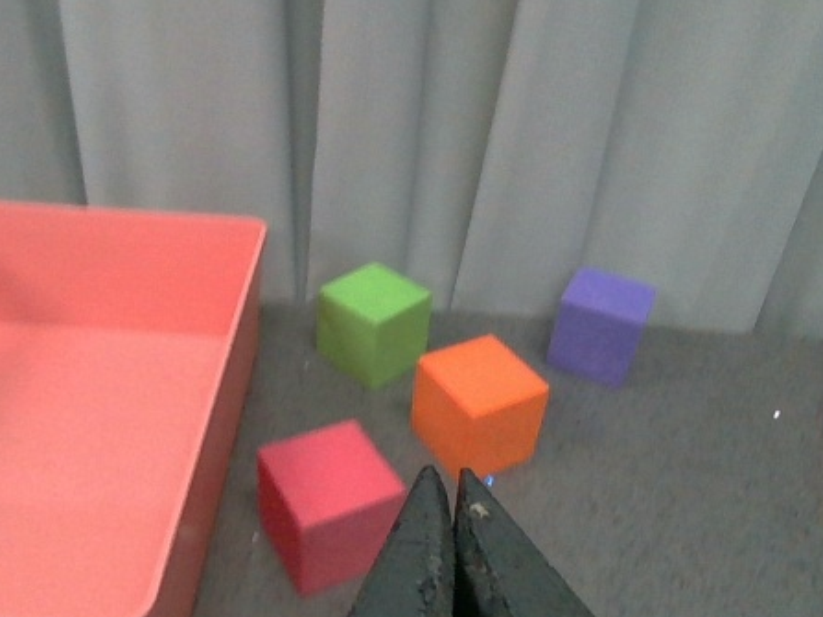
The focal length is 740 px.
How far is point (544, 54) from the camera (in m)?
0.509
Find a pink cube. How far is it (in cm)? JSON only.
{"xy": [330, 492], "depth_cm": 38.3}
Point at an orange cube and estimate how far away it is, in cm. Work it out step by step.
Location: (477, 404)
Edges: (413, 405), (545, 405)
Size in pixels = 545 − 413 = 132 px
Physical size ≈ 8.8 cm
Distance from the camera = focal length × physical size / size in pixels = 740 × 8.8 / 132 = 49.3 cm
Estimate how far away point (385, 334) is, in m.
0.535
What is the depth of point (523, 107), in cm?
53.1
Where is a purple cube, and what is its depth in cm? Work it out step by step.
Location: (604, 308)
Edges: (581, 374), (616, 275)
Size in pixels = √((616 − 581)² + (374 − 275)²) = 105 px
Physical size ≈ 8.3 cm
Distance from the camera = focal length × physical size / size in pixels = 740 × 8.3 / 105 = 58.5 cm
